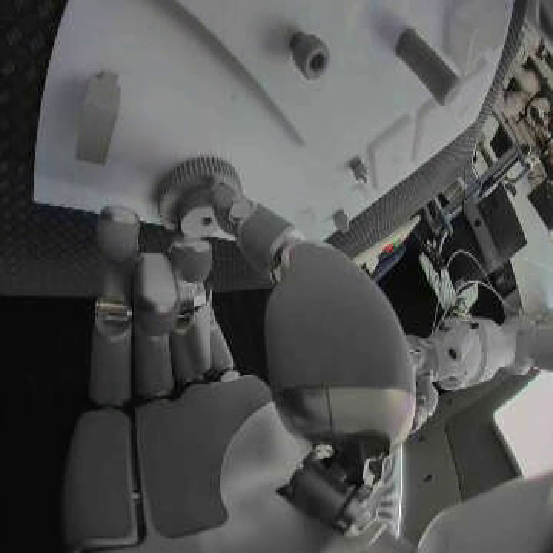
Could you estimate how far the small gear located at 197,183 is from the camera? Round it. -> 11 cm
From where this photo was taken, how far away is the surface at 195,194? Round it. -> 11 cm
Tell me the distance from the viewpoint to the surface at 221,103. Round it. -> 9 cm
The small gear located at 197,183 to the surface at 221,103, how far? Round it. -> 4 cm
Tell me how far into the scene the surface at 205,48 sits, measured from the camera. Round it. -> 6 cm
